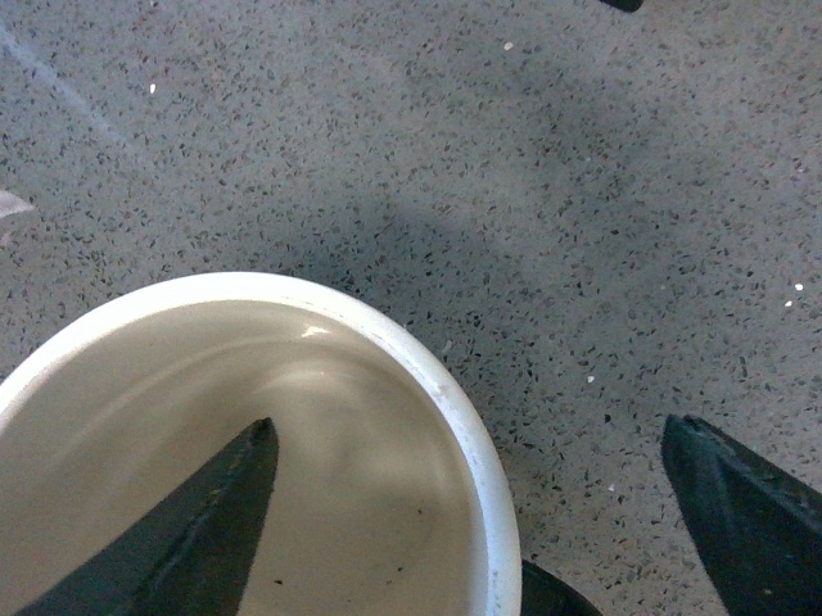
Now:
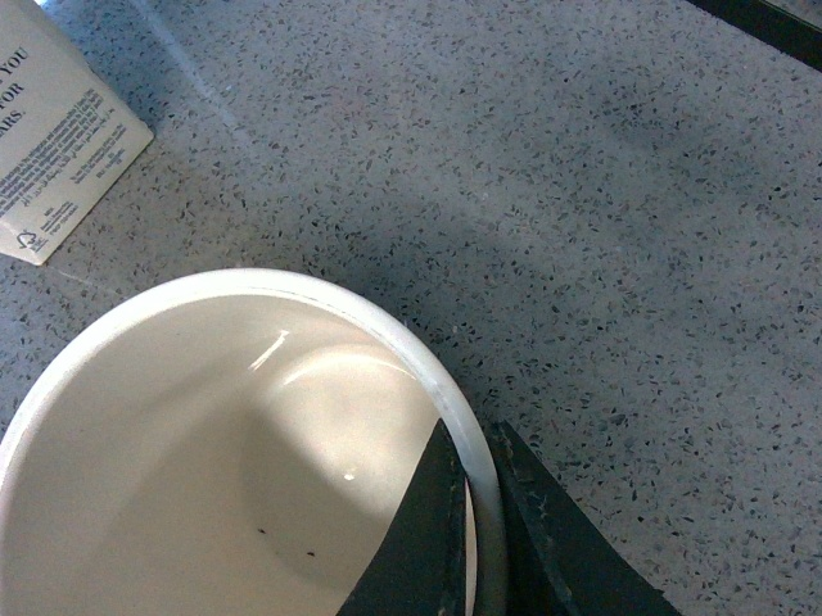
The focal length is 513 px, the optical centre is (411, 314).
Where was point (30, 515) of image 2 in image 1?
out of view
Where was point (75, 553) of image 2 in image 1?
out of view
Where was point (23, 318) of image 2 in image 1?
out of view
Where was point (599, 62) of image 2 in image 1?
out of view
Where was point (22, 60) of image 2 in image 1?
out of view
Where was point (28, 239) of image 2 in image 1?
out of view
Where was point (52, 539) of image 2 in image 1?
out of view
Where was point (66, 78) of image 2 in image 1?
out of view
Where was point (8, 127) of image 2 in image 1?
out of view
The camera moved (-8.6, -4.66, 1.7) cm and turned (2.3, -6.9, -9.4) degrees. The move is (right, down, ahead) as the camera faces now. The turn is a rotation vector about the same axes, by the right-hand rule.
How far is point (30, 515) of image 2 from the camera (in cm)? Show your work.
In image 1: out of view, so can't triangulate
Estimated depth ≈ 9.3 cm
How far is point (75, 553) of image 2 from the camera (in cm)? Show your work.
In image 1: out of view, so can't triangulate
Estimated depth ≈ 10.1 cm
